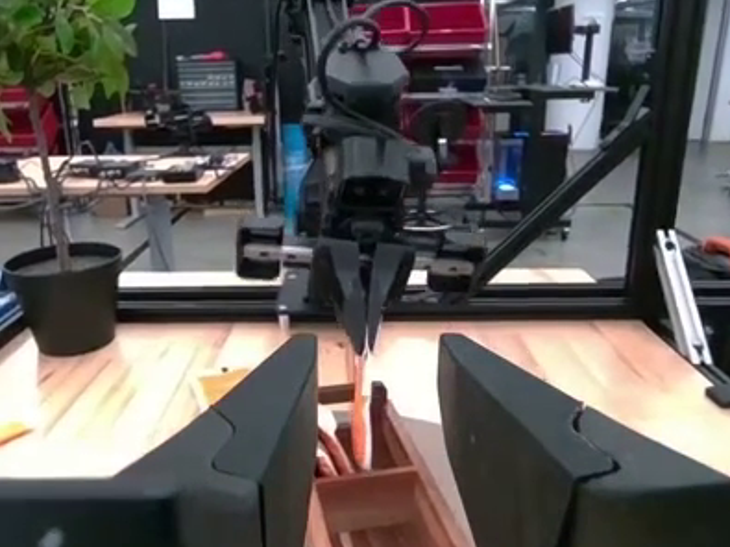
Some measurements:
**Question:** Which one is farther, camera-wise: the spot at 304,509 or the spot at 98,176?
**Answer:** spot at 98,176

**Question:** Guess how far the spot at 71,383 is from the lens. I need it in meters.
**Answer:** 0.562

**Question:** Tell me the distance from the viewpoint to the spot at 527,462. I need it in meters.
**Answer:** 0.072

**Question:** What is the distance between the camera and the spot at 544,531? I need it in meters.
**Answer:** 0.069

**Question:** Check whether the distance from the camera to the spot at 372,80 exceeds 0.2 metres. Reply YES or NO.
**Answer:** YES

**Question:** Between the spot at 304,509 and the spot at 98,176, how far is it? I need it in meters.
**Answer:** 2.148

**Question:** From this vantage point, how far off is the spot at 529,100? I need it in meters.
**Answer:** 3.626

